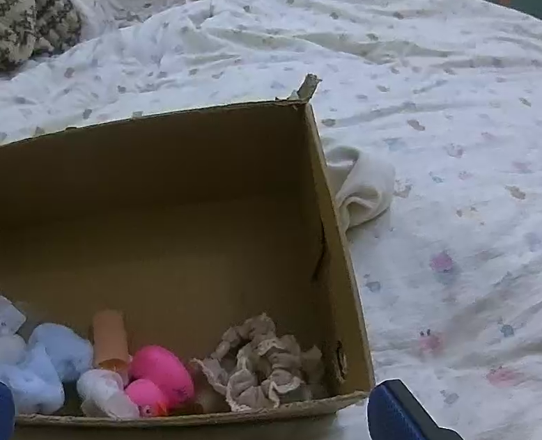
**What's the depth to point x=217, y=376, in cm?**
About 24.9 cm

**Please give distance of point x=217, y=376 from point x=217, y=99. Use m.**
About 0.494 m

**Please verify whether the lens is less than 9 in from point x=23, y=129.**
No

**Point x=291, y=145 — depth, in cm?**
About 30.1 cm

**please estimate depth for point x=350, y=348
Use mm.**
About 214 mm

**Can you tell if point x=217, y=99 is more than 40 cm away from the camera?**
Yes

